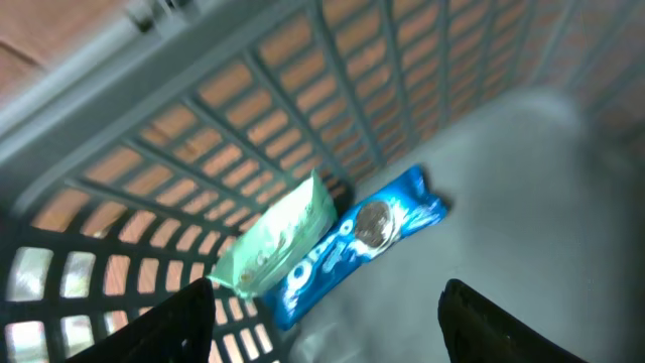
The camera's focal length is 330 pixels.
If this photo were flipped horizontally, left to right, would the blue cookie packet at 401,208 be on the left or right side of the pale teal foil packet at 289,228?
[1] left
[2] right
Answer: 1
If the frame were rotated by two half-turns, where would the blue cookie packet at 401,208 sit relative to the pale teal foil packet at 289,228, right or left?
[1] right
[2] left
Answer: 1
